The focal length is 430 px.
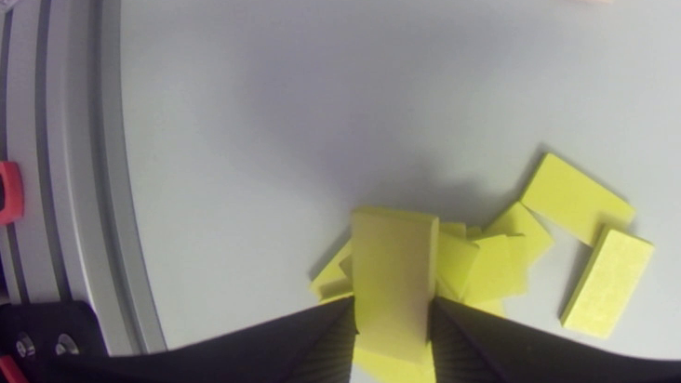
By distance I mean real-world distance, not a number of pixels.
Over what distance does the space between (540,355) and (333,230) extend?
0.105 metres

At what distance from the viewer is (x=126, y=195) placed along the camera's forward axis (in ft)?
0.603

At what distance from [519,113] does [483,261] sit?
56 millimetres

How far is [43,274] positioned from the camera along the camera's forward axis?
15.8cm

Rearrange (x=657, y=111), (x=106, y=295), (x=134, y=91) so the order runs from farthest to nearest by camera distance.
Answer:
(x=134, y=91), (x=106, y=295), (x=657, y=111)

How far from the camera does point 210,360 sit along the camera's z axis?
0.219 ft

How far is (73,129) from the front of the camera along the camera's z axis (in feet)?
0.506

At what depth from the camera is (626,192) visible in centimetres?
13.4

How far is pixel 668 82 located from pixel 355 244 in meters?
0.137

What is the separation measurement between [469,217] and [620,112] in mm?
72

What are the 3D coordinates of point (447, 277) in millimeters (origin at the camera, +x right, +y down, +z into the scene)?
(32, 26, 124)

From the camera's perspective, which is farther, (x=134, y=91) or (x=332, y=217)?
(x=134, y=91)

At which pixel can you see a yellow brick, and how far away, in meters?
[393, 283], 0.127 meters

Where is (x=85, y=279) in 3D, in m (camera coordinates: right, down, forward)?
(-0.106, 0.035, 0.149)

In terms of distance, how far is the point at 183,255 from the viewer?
0.593 ft

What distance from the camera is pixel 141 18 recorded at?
0.606 ft

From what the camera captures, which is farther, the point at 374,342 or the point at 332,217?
the point at 332,217

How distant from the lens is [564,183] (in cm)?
13.6
